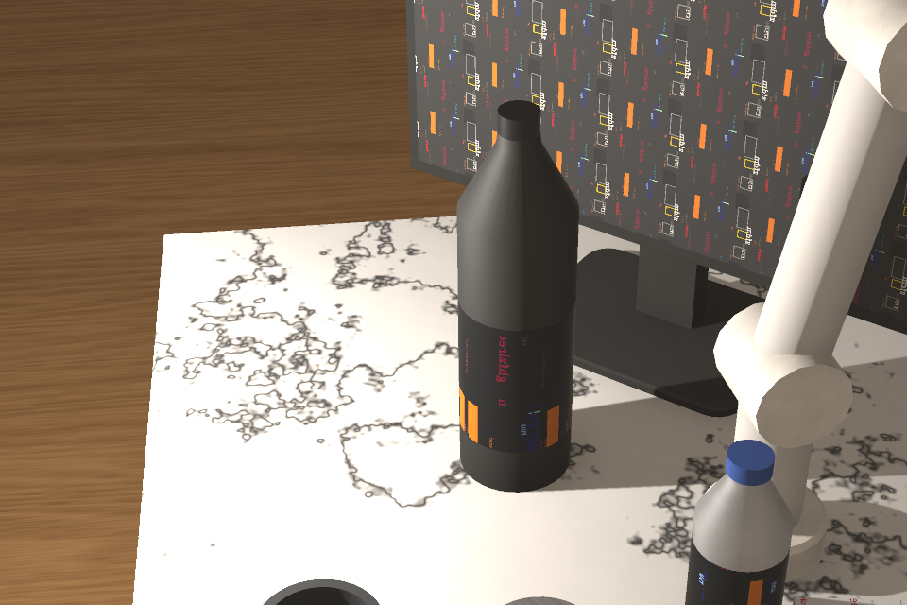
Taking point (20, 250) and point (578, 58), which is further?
point (20, 250)

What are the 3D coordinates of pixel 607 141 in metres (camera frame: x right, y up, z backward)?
(0.129, 0.134, -1.362)

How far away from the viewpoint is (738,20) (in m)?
1.234

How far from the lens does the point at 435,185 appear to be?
282.1 centimetres

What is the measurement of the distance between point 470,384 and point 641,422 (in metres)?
0.181

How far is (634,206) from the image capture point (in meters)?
1.380

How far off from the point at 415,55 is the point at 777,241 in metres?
0.362

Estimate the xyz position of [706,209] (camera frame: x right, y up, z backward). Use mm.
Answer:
(207, 76, -1339)

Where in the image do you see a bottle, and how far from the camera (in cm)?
[517,310], 116.9 cm

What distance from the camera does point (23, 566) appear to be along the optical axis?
2.067 meters

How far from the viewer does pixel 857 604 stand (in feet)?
3.705

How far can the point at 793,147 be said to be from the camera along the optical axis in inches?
49.68

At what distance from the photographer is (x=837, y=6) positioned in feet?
3.284

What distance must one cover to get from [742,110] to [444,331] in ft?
1.111

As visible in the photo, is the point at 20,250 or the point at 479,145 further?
the point at 20,250

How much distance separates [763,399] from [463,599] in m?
0.265

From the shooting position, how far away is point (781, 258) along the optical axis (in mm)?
1077

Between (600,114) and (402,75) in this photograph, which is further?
(402,75)
